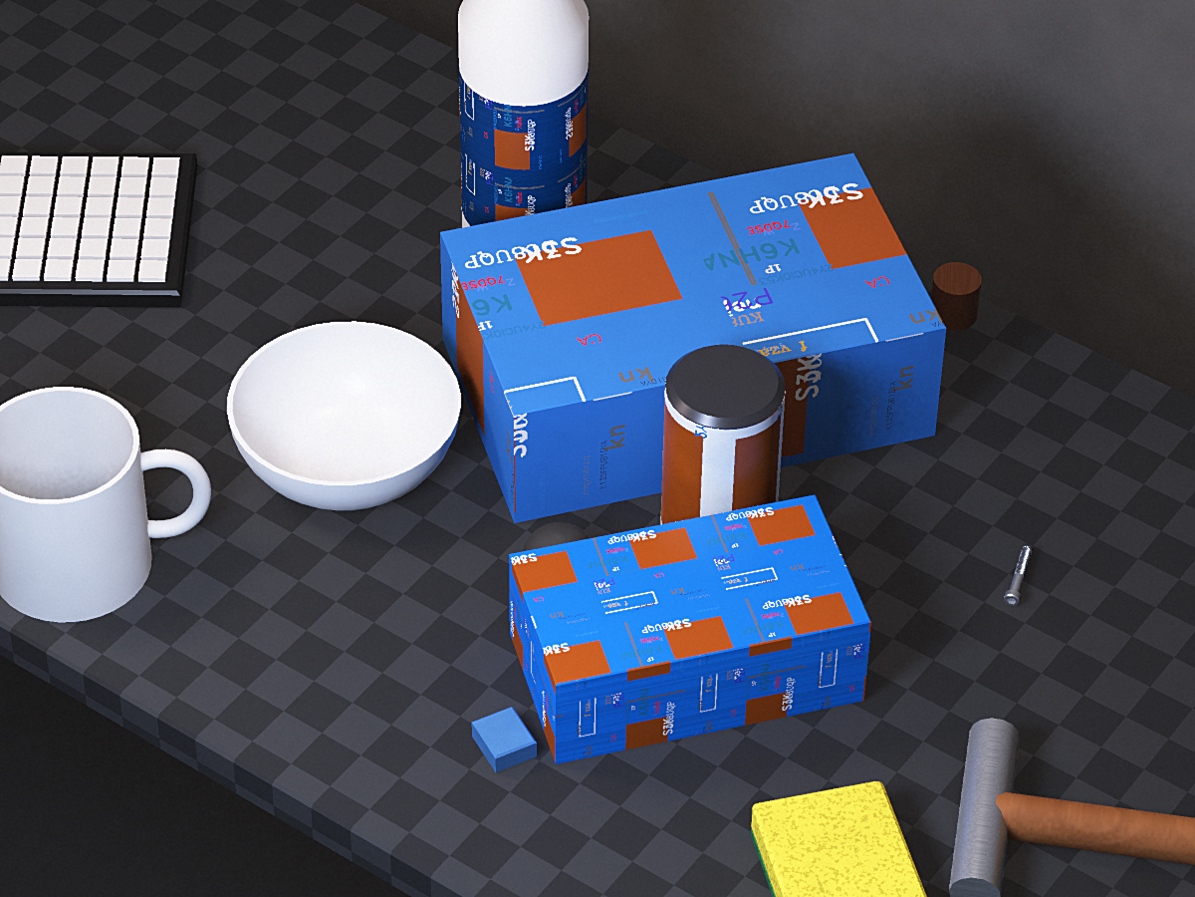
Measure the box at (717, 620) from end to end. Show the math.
Physical size ≈ 18.9 cm
Endpoints: (520, 661), (857, 592)
Apparent size = √((857 − 520)² + (661 − 592)²) = 344 px
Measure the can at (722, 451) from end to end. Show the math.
Physical size ≈ 9.3 cm
Endpoints: (721, 512), (726, 345)
Apparent size = √((726 − 721)² + (512 − 345)²) = 167 px
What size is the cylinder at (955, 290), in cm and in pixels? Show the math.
Physical size ≈ 4.0 cm
Endpoints: (951, 329), (959, 262)
Apparent size = √((959 − 951)² + (329 − 262)²) = 67 px
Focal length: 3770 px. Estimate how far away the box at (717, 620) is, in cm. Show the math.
Depth = focal length × physical size ÷ apparent size = 3770 × 18.9 ÷ 344 = 207.1 cm
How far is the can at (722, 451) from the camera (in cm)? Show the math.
Depth = focal length × physical size ÷ apparent size = 3770 × 9.3 ÷ 167 = 209.9 cm
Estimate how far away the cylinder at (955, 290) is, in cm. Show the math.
Depth = focal length × physical size ÷ apparent size = 3770 × 4.0 ÷ 67 = 225.1 cm
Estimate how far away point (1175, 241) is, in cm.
248.3
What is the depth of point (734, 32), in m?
2.619
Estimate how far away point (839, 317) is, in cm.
215.5
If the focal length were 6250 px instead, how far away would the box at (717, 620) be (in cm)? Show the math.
Depth = focal length × physical size ÷ apparent size = 6250 × 18.9 ÷ 344 = 343.4 cm
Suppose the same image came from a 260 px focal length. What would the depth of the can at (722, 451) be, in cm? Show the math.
Depth = focal length × physical size ÷ apparent size = 260 × 9.3 ÷ 167 = 14.5 cm
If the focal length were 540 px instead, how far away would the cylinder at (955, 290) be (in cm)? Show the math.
Depth = focal length × physical size ÷ apparent size = 540 × 4.0 ÷ 67 = 32.2 cm
